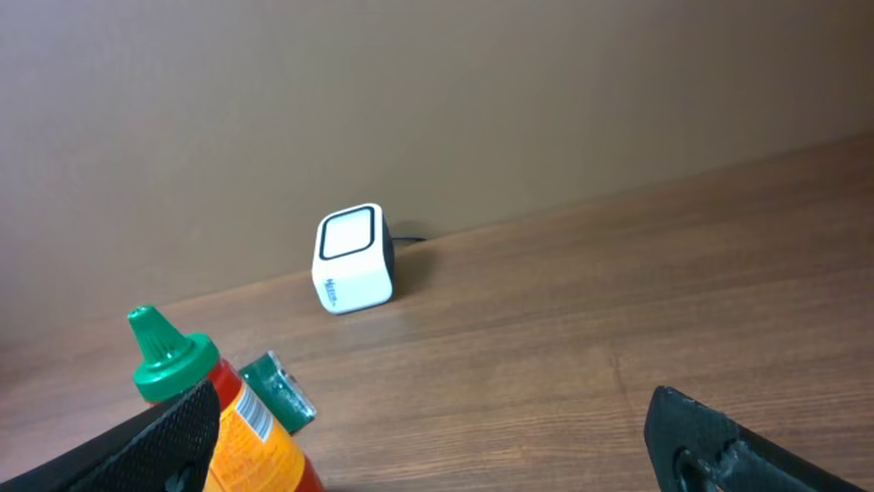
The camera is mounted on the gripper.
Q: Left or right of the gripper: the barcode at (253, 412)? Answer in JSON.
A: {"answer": "left"}
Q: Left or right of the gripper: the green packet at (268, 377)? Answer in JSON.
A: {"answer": "left"}
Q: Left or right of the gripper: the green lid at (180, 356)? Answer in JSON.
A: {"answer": "left"}
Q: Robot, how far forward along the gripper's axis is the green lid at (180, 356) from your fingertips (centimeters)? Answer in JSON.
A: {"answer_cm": 10.3}
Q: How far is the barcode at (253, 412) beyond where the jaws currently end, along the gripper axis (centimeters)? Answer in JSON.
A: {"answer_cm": 11.5}
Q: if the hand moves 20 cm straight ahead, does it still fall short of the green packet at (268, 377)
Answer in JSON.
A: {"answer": true}
